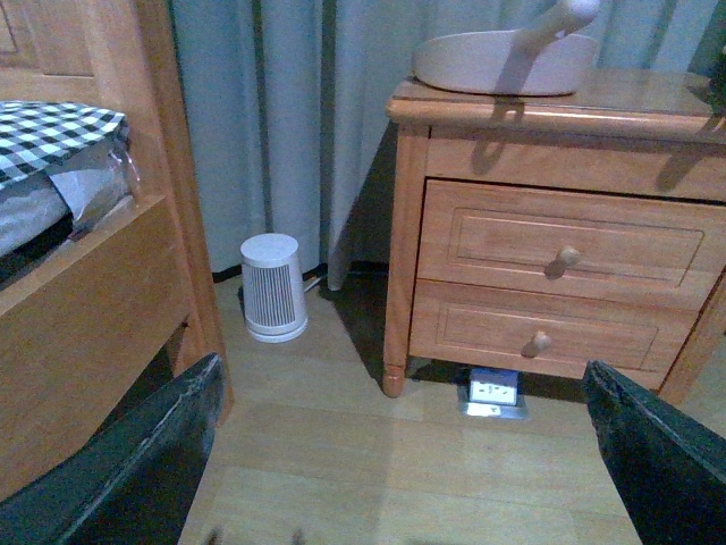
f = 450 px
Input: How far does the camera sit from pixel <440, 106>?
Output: 50.7 centimeters
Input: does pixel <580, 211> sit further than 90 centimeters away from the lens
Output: no
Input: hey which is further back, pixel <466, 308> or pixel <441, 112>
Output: pixel <466, 308>
